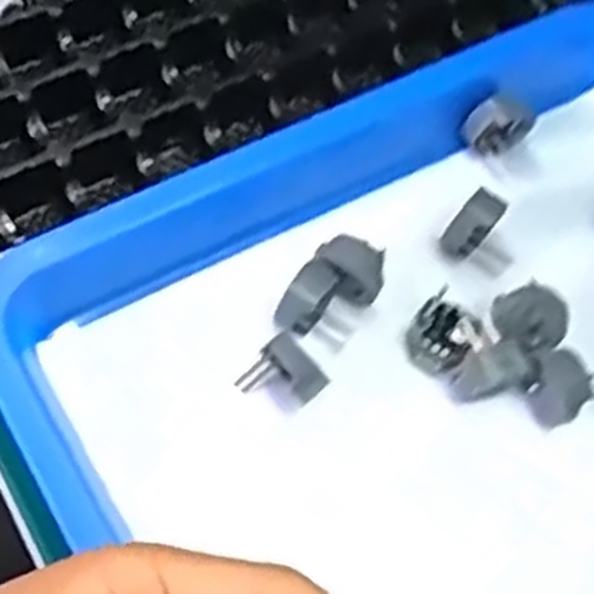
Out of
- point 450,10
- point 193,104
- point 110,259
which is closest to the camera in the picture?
point 110,259

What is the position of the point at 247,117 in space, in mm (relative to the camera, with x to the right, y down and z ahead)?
(-23, -79, 432)

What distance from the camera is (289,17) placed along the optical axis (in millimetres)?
450

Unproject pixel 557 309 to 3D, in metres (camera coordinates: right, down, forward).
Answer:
(0.097, 0.006, 0.383)

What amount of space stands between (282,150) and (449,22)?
4.72 inches

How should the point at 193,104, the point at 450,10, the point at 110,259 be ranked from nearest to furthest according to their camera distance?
the point at 110,259
the point at 193,104
the point at 450,10

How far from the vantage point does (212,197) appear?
0.388 metres

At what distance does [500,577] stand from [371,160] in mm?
179

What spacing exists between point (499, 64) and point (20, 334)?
234 mm

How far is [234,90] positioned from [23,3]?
0.107m

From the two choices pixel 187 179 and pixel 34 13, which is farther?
pixel 34 13

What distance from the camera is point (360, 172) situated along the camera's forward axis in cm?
42.3

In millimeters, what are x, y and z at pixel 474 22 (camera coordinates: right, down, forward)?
(80, -127, 470)

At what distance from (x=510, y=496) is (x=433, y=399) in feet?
0.153

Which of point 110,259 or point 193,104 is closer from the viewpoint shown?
point 110,259

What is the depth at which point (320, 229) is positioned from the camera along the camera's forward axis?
405mm

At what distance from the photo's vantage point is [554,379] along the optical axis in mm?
373

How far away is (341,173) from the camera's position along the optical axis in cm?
41.9

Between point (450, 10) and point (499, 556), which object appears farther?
point (450, 10)

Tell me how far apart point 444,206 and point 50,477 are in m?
0.204

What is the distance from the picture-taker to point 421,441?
1.264ft

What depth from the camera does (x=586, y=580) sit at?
0.363 m

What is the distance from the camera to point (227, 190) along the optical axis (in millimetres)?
390
